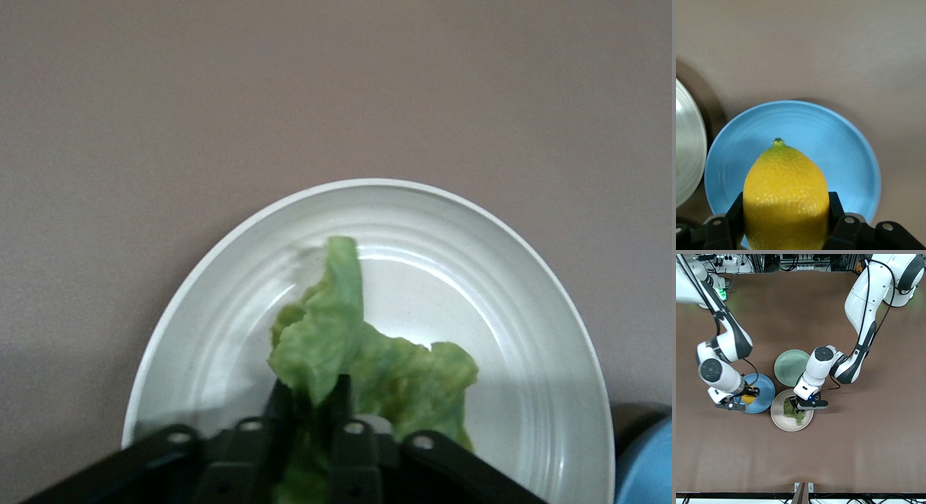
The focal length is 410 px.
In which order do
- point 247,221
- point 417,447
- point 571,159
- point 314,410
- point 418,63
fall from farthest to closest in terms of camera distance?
1. point 571,159
2. point 418,63
3. point 247,221
4. point 314,410
5. point 417,447

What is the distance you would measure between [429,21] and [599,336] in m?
0.20

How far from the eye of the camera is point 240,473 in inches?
3.59

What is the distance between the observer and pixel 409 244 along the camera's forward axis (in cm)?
19.0

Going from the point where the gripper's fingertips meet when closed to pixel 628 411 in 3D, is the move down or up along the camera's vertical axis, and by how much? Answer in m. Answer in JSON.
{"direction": "down", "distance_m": 0.022}

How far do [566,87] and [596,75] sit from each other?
0.107ft

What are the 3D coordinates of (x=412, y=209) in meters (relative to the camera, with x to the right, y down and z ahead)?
(0.034, -0.022, 0.187)

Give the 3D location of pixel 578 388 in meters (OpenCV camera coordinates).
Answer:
(0.118, 0.065, 0.198)

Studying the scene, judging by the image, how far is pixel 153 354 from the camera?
0.463 feet

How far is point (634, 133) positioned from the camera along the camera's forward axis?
0.900 ft

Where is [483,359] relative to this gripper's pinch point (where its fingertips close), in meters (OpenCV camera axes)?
(0.079, -0.013, 0.028)

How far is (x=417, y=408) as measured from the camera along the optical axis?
6.12 inches

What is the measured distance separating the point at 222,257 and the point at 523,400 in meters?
0.15

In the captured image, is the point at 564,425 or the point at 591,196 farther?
the point at 591,196

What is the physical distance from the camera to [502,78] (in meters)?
0.24

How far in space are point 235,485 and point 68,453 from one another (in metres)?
0.09

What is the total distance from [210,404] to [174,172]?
94mm

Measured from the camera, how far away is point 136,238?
158 mm

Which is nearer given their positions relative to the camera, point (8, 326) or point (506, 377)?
point (8, 326)

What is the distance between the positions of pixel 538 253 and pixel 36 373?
0.23m

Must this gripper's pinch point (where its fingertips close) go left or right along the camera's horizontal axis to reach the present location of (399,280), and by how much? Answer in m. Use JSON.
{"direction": "right", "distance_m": 0.038}

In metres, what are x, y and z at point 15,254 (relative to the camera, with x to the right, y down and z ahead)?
(-0.116, -0.001, 0.144)

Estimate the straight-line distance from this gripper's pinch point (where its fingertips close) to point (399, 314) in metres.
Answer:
0.06

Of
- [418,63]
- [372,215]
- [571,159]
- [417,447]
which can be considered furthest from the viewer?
[571,159]

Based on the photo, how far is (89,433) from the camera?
0.456 feet

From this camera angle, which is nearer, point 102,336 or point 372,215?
point 102,336

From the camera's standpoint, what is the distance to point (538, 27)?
26.8 centimetres
